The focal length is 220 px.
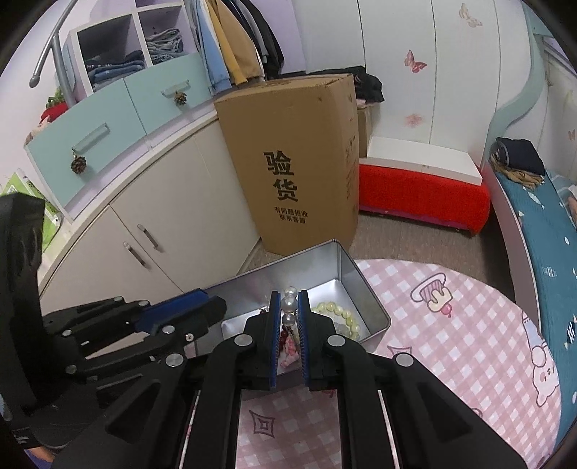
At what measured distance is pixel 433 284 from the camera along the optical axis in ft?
0.691

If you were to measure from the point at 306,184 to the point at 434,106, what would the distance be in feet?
3.025

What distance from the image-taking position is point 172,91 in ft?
1.941

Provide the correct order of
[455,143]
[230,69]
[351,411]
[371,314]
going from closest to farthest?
[351,411], [371,314], [230,69], [455,143]

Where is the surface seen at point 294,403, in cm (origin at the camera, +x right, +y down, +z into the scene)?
(0.5, 14.5, 16.3)

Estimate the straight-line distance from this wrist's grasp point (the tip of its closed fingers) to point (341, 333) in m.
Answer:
0.096

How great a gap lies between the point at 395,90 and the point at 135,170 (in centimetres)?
127.0

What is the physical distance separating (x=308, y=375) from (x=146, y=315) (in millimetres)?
109

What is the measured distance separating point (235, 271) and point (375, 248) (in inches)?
28.77

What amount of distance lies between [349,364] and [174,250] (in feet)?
2.481

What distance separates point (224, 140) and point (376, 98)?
0.751 m

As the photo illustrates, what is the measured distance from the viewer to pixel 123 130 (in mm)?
490

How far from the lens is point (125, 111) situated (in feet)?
1.531

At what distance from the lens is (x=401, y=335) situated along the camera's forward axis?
0.606ft

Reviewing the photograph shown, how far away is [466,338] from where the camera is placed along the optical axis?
15.9 centimetres

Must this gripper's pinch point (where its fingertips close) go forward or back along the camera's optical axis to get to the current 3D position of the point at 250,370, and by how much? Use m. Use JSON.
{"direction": "back", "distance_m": 0.062}

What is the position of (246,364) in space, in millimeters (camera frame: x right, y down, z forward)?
(-16, 44, 70)

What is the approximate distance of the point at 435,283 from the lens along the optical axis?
21.1cm

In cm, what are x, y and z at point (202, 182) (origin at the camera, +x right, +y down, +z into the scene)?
(-31.9, -21.9, 75.0)

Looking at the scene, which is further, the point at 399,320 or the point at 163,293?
the point at 163,293

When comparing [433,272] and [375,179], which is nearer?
[433,272]

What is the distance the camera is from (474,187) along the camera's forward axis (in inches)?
31.15

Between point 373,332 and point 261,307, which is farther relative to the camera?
point 261,307

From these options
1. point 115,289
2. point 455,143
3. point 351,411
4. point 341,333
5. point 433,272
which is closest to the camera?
point 351,411

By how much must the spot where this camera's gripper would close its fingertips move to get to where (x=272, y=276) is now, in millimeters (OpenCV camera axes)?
(-16, -5, 73)

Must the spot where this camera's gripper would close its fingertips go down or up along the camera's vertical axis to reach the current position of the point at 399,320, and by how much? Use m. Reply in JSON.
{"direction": "down", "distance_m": 0.042}

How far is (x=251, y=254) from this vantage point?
1.168m
